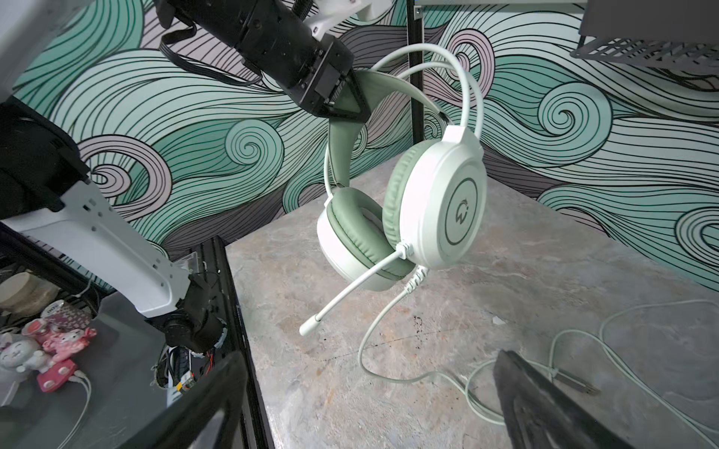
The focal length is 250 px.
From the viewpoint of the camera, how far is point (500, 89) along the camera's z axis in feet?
2.021

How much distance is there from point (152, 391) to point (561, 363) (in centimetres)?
69.5

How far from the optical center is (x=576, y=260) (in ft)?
1.647

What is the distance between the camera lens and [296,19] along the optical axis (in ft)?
0.745

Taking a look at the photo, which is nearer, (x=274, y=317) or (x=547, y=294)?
(x=547, y=294)

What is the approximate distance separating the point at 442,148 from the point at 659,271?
55.2cm

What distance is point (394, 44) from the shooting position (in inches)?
29.04

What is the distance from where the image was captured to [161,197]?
2.029 ft

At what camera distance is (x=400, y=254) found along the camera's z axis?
21.5 centimetres

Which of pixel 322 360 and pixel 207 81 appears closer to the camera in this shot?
pixel 322 360

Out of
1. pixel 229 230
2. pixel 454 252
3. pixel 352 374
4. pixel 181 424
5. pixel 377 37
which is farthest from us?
pixel 229 230

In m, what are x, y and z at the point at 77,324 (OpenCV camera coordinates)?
(-0.638, 0.212, 0.551)

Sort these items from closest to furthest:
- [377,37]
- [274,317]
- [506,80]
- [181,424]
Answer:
1. [181,424]
2. [274,317]
3. [506,80]
4. [377,37]

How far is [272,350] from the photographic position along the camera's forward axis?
1.565 feet

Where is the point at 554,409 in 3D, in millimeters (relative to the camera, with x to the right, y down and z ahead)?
(44, 43, 61)

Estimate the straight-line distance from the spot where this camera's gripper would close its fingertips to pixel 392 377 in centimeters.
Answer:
37.2

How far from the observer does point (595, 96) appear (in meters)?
0.470

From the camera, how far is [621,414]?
1.111ft

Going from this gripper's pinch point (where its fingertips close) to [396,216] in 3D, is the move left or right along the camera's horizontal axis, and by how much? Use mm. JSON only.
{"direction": "right", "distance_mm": 24}

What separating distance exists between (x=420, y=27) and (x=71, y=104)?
806mm

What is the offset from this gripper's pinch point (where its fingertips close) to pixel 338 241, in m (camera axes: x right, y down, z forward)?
(-0.028, -0.032, 0.142)

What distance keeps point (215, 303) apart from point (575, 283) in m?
0.731

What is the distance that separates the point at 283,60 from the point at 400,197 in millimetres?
162

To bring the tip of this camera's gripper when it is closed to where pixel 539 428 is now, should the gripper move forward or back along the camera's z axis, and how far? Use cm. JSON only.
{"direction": "back", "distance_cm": 3.4}

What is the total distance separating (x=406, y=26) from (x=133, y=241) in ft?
2.615

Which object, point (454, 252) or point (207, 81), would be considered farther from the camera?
point (207, 81)

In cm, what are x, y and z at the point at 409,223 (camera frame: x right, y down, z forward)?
(3.3, 0.2, 20.5)
